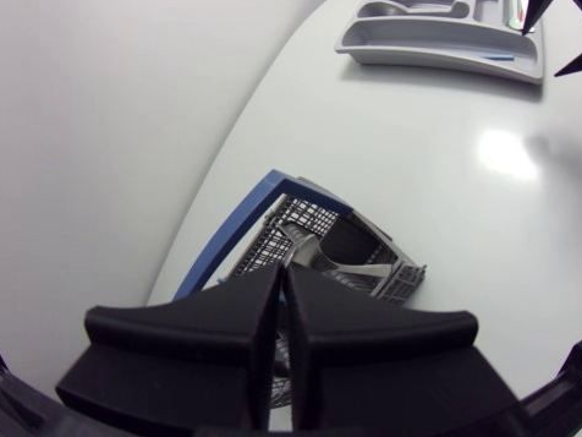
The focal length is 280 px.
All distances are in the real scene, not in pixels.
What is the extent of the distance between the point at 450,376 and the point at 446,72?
44.3cm

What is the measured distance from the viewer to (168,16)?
1.494 ft

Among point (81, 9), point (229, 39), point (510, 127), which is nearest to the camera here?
point (510, 127)

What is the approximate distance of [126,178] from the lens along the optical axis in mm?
556

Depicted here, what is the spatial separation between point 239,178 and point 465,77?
18.55 inches

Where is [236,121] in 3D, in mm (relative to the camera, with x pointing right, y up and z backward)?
(-143, 253, -687)

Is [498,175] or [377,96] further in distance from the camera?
[377,96]

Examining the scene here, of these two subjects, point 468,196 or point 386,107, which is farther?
point 386,107

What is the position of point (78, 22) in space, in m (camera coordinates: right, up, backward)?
(-0.439, 0.393, -0.333)

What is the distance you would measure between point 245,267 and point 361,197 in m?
0.184

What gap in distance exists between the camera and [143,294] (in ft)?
2.271

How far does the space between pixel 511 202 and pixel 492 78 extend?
188 millimetres

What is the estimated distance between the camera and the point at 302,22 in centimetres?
67.6

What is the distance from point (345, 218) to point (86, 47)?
0.600 meters

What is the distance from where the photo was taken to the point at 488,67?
0.850 feet

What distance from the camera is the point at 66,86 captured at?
38.2cm

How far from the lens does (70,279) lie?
20.93 inches

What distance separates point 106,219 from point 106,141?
18.7cm

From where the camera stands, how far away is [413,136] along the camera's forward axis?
13.77 inches

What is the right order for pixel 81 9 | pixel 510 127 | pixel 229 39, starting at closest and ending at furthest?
pixel 510 127, pixel 81 9, pixel 229 39

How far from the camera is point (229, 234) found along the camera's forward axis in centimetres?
18.7

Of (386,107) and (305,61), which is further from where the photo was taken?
(305,61)

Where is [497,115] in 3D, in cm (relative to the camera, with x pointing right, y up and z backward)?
(27.4, 12.8, -27.3)
